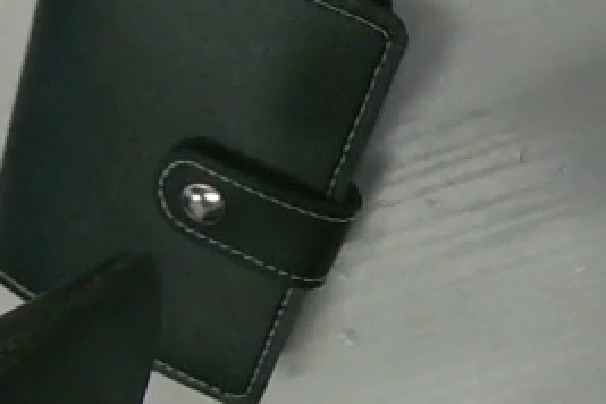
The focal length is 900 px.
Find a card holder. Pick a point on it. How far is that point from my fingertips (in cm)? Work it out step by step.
Where the fingertips would meet: pixel (408, 271), depth ~ 14.9 cm
Card holder: pixel (212, 64), depth ~ 17.7 cm
Ahead = object depth - fingertip depth = 17.7 - 14.9 = 2.8 cm
Right of the fingertips ~ -3.9 cm
Down from the fingertips ~ -3.7 cm
Straight-line distance = sqrt(ahead**2 + right**2 + down**2) = sqrt(2.8**2 + (-3.9)**2 + (-3.7)**2) = 6.1 cm
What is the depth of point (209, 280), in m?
0.196
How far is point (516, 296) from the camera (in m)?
0.200
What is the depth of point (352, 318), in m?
0.212
